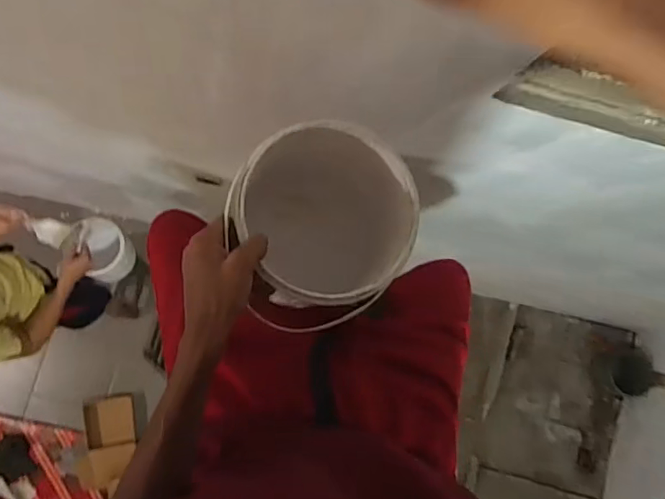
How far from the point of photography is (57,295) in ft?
4.893

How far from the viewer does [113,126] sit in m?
1.295

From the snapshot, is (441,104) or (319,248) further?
(441,104)

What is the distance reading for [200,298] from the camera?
46.9cm

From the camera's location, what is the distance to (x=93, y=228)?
1.651 metres

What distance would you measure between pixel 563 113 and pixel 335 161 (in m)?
0.345

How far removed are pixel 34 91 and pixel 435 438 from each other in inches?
41.08

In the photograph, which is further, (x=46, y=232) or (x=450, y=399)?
(x=46, y=232)

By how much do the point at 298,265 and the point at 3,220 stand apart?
1141 mm

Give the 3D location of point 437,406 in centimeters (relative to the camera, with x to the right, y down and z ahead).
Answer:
(12.7, 18.9, 65.5)

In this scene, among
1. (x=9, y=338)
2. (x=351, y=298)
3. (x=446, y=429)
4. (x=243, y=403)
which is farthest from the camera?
(x=9, y=338)

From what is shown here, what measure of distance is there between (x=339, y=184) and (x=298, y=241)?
8.8cm

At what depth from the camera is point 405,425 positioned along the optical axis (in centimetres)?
62.4

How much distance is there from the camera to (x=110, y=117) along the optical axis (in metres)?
1.262

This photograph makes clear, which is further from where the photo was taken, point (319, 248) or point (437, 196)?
point (437, 196)

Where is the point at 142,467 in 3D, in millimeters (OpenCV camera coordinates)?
(-163, 187, 455)

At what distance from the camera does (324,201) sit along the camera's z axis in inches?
26.20

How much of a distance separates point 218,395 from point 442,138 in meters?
0.525

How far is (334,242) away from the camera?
0.658 meters

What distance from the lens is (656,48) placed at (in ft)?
0.803

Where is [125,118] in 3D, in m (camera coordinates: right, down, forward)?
(-0.493, -0.311, 1.261)

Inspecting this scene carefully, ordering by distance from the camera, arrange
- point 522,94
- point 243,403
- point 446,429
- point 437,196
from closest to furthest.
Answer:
point 243,403 < point 446,429 < point 522,94 < point 437,196

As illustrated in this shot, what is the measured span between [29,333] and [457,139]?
1.258 m
